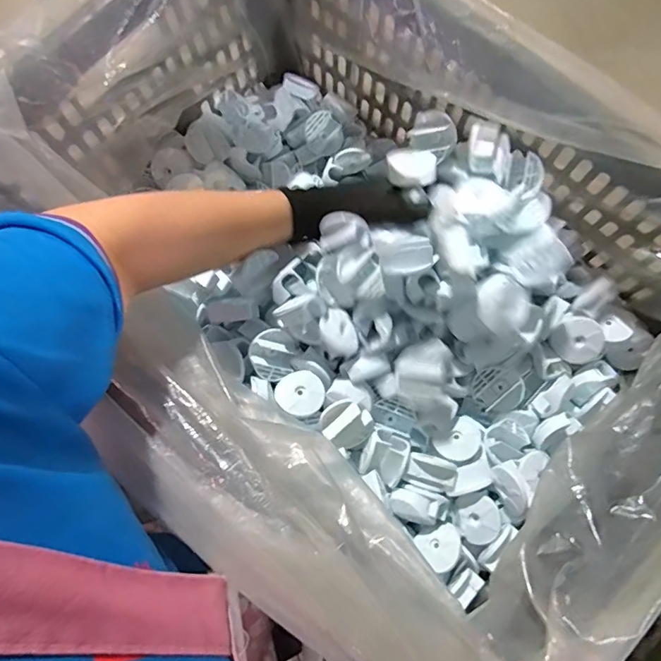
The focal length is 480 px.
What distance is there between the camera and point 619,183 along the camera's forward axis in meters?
0.421

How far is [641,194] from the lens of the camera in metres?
0.413

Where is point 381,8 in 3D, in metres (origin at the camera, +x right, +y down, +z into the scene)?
(0.050, -0.303, 0.468)

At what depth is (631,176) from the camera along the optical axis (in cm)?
40.7

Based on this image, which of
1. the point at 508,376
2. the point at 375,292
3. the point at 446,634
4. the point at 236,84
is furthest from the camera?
the point at 236,84

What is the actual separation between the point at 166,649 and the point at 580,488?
0.302 meters

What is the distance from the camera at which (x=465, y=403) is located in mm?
523

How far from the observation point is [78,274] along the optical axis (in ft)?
0.953

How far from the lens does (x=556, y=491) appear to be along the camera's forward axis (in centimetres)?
35.8

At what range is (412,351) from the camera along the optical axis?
0.454m

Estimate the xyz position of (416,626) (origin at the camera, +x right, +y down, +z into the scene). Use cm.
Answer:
(5.6, 19.3, 30.3)

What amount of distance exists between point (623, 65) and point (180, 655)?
2.604 metres

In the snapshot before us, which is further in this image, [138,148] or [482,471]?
[138,148]

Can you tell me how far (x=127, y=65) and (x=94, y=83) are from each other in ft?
0.113

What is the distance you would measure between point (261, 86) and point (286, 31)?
7.6 centimetres

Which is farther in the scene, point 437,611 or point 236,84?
point 236,84

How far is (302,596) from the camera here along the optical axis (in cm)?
31.1

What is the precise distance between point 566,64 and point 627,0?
2381 millimetres

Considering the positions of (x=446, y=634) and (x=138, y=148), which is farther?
(x=138, y=148)

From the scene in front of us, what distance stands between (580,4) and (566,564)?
265.3 cm

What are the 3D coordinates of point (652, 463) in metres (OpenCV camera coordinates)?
(0.226, 0.094, 0.328)

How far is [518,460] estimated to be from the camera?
1.488 feet

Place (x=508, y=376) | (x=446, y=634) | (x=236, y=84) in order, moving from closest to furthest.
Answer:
(x=446, y=634) < (x=508, y=376) < (x=236, y=84)
